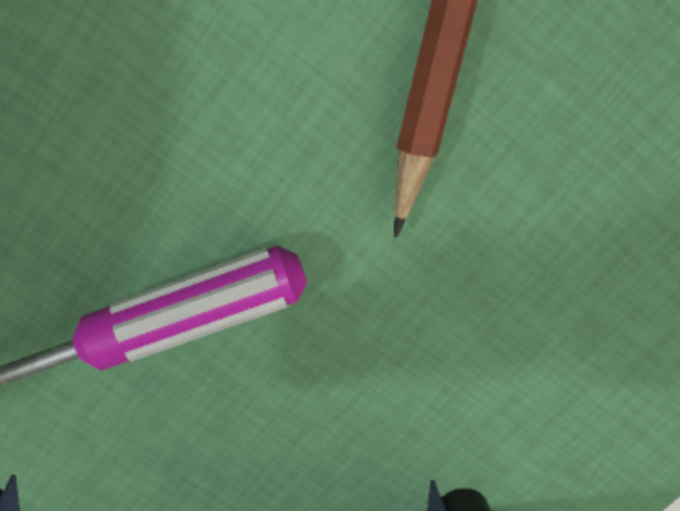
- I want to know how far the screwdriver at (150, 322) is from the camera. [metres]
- Approximately 0.151 metres.
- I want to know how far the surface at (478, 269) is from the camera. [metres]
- Approximately 0.168 metres.
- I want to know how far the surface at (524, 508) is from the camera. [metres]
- Approximately 0.191 metres.
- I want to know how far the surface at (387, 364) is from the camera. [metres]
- Approximately 0.174 metres.
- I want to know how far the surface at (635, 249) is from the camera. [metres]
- Approximately 0.171 metres.
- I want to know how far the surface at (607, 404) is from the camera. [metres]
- Approximately 0.183 metres.
